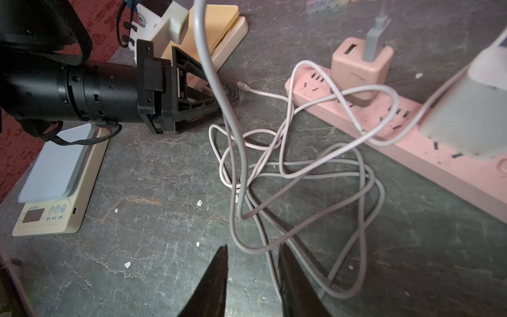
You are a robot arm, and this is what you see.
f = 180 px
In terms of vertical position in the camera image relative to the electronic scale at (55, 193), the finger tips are further down.
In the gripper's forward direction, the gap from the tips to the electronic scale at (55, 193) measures 0.156 m.
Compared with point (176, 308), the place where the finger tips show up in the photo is higher.
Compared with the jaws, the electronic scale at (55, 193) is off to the left.
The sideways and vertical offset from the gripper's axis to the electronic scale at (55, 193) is 0.303 m to the left and 0.083 m down.
